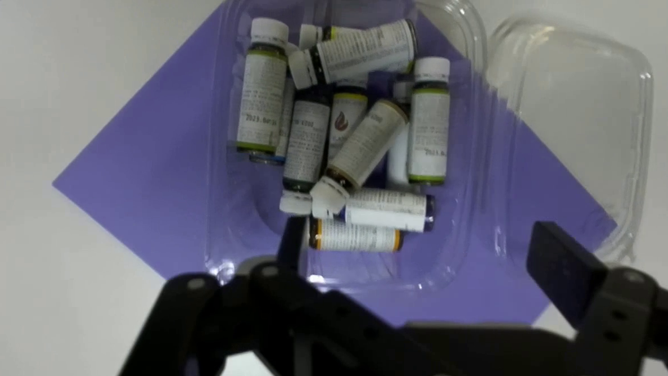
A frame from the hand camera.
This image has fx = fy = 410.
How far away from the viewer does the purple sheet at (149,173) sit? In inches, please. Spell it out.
Eleven inches
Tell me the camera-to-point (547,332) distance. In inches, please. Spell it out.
Four inches
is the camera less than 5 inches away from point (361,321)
Yes
